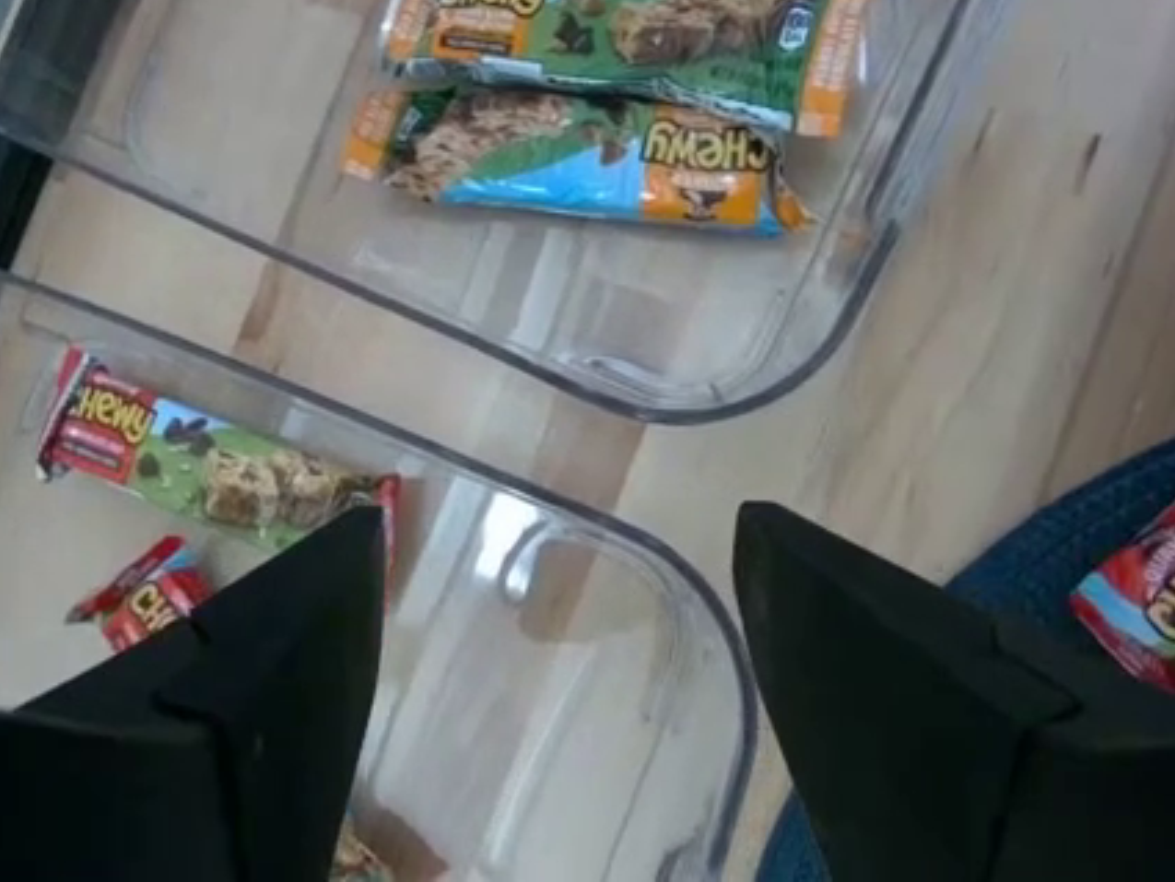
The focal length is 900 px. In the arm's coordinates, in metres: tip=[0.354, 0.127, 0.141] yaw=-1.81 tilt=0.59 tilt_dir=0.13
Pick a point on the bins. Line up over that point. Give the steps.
Bins: at (700, 371)
Going straight down, the gripper lands at: (648, 560)
Gap right in the picture: about 0.016 m
Gap up in the picture: about 0.051 m
Picture right, in the arm's axes = (cos(yaw), sin(yaw)) = (cos(-1.81), sin(-1.81)) = (-0.237, -0.972)
Picture up, in the arm's axes = (-sin(yaw), cos(yaw)) = (0.972, -0.237)
Move = gap right * picture right + gap up * picture up = 0.016 * (-0.237, -0.972) + 0.051 * (0.972, -0.237) = (0.046, -0.028) m
New position = tip + move = (0.354, 0.127) + (0.046, -0.028) = (0.400, 0.099) m
Distance to move = sqrt(0.046^2 + (-0.028)^2) = 0.054 m
Lined up before moving (within 0.02 m)? 0.054 >= 0.02, so no
